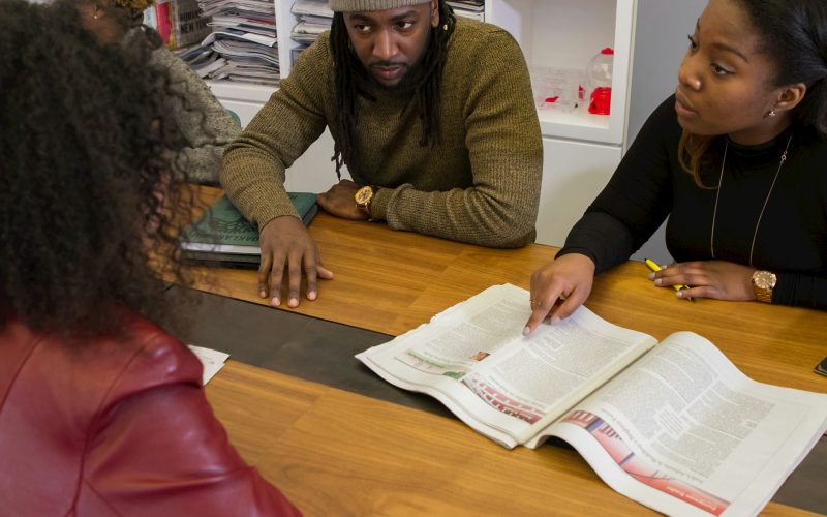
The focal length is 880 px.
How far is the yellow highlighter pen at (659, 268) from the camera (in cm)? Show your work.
Edges: (644, 259), (693, 299)
Actual size across the view ≈ 11.2 cm
Size in the image = √((693 - 644)² + (299 - 259)²) = 63 px
Distance from the camera = focal length · actual size / size in the image = 880 · 11.2 / 63 = 156.4 cm
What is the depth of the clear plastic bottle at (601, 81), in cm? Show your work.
Edges: (604, 47), (599, 115)
Actual size across the view ≈ 20.6 cm
Size in the image = √((604 - 599)² + (115 - 47)²) = 68 px
Distance from the camera = focal length · actual size / size in the image = 880 · 20.6 / 68 = 266.6 cm
